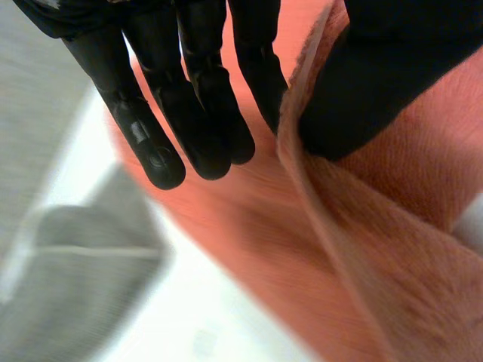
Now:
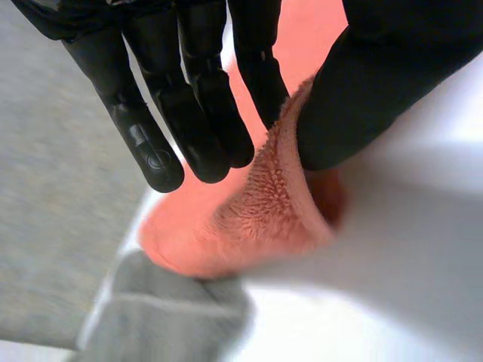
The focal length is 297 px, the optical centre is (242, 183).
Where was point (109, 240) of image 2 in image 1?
[23, 196]
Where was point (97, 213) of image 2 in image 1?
[8, 168]
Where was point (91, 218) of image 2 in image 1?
[1, 173]
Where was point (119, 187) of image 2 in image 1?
[32, 140]
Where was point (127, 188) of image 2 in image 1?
[42, 142]
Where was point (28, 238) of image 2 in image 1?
out of view
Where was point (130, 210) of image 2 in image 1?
[47, 164]
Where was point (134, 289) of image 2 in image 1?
[59, 242]
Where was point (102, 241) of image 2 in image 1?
[15, 197]
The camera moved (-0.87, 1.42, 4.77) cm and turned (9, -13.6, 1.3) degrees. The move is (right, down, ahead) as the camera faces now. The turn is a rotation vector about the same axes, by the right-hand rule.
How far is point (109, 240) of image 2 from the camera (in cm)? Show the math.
In image 1: (23, 196)
Lens distortion: small
With the camera's turn undone = (23, 196) rotated by (-9, 13.6, -1.3) degrees = (115, 243)
Parallax in x = 115 - 109 = 6 px, too small to triangulate
Depth: about 62.2 cm
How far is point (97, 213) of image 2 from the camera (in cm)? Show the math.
In image 1: (8, 168)
Lens distortion: small
With the camera's turn undone = (8, 168) rotated by (-9, 13.6, -1.3) degrees = (105, 218)
Parallax in x = 105 - 97 = 8 px, too small to triangulate
Depth: about 60.8 cm
